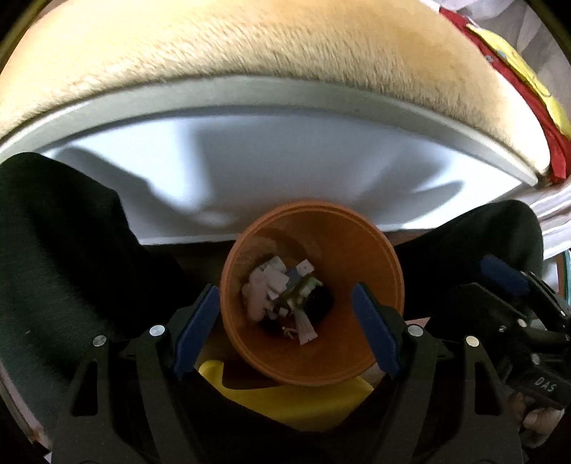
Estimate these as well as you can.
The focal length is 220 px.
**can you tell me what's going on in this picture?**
a dark gripper is reaching over a round brown container with a few small items inside, with a speckled tan surface above and some yellow and red material around the edges.

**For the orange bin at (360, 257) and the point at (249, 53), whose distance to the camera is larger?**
the orange bin

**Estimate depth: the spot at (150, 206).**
23.8 cm

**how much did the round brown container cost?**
can't tell from the photo

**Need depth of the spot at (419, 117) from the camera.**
11.8 cm

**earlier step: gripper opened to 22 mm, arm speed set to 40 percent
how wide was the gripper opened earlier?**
it was opened to 22 mm.

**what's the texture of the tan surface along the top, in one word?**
speckled

